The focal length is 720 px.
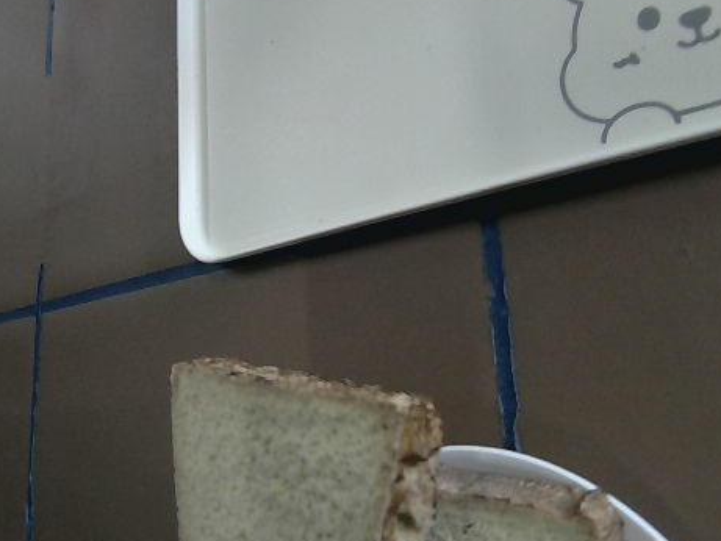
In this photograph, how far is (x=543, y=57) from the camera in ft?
1.085

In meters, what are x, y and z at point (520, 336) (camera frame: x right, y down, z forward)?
(0.069, 0.029, 0.319)

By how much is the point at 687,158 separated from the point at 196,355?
0.293m

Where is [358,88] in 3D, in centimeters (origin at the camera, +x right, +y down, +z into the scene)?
(-0.1, -10.0, 39.5)

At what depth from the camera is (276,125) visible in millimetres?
431

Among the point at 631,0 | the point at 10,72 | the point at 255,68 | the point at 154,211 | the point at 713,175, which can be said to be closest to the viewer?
the point at 713,175

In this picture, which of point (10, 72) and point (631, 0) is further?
point (10, 72)

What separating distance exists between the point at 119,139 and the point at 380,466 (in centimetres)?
44.1

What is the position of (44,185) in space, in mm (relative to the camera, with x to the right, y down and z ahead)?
(-265, -71, 591)

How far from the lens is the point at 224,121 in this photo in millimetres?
462

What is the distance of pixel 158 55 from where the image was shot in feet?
1.702

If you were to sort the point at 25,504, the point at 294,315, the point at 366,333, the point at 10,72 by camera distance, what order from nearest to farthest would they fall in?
1. the point at 366,333
2. the point at 294,315
3. the point at 25,504
4. the point at 10,72

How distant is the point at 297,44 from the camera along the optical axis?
0.431m

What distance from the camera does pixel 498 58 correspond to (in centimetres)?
34.5

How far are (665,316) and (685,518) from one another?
7.3 centimetres

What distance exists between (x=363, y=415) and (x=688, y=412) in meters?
0.167

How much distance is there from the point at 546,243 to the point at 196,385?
0.184m

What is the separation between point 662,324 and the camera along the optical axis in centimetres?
28.6

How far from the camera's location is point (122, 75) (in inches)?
21.42

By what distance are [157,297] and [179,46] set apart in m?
0.175

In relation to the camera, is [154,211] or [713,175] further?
[154,211]

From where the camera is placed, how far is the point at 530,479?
267mm

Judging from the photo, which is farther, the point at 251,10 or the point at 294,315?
the point at 251,10
